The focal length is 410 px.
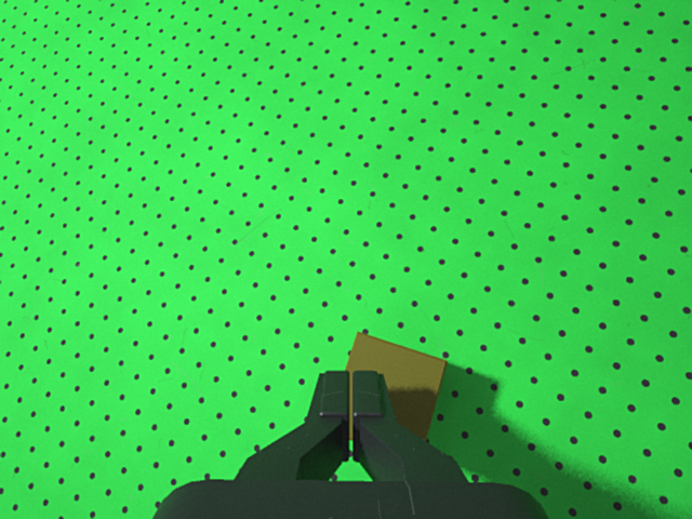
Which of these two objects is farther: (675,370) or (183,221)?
(183,221)

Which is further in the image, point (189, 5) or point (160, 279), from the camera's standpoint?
point (189, 5)

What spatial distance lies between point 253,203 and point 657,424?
23.4 centimetres

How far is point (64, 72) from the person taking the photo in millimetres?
299

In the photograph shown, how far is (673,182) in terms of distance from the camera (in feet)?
0.682

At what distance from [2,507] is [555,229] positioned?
0.339m

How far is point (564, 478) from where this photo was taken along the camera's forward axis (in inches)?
7.27

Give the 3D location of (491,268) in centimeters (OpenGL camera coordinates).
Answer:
(7.6, -0.5, -21.3)

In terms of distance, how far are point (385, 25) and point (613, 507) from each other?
28.9 cm

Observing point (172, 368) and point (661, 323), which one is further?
point (172, 368)

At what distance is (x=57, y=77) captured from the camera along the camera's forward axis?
29.9 centimetres

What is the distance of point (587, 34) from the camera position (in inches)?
9.29

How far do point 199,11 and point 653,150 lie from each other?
304mm

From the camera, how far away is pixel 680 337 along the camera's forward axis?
19.0 cm

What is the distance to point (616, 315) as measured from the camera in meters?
0.197

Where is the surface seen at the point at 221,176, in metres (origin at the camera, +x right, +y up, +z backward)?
(-0.079, 0.052, -0.255)

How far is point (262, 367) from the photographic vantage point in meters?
0.221
